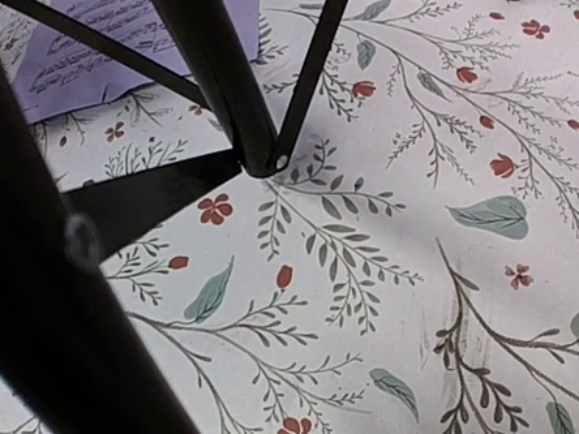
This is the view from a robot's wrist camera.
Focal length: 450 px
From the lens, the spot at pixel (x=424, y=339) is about 153 mm away.
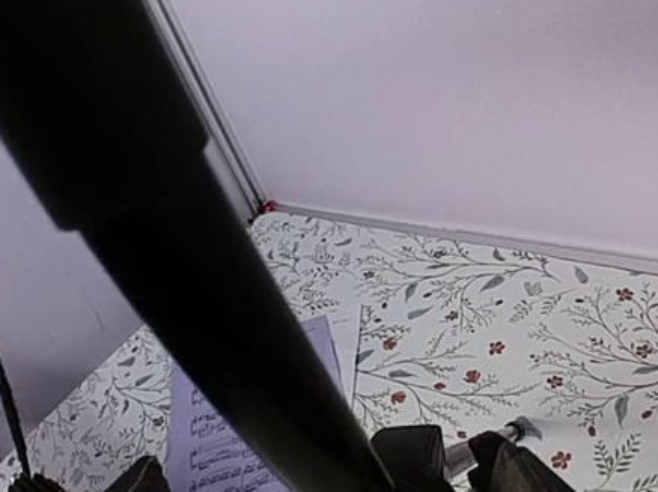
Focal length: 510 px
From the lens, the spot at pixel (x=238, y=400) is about 73 mm away.
